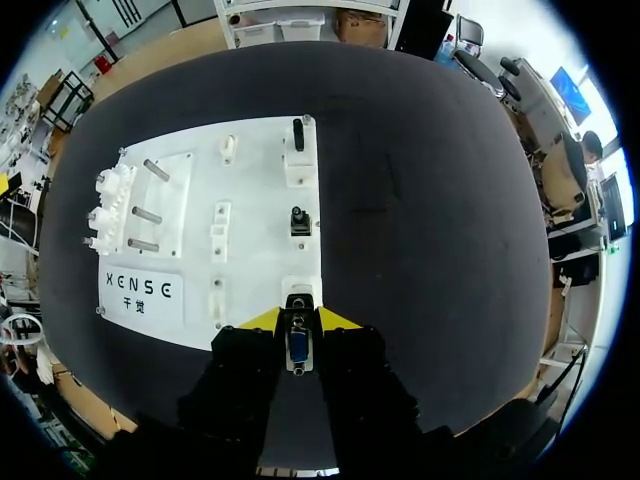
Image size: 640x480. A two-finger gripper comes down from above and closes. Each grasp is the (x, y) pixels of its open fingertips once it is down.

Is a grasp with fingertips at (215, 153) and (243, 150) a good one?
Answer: Yes

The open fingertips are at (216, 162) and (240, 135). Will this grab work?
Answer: Yes

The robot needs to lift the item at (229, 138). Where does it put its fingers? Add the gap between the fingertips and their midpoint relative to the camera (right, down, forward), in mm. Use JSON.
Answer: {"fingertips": [[214, 150], [244, 148]], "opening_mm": 35, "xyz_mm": [-85, -91, 205]}

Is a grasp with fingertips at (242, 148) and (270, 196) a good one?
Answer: No

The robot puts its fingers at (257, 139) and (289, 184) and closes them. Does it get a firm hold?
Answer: No

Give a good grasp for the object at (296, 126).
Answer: [[284, 125], [319, 165]]

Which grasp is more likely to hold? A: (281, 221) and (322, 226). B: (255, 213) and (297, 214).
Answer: A

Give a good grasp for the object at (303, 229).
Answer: [[279, 225], [323, 225]]

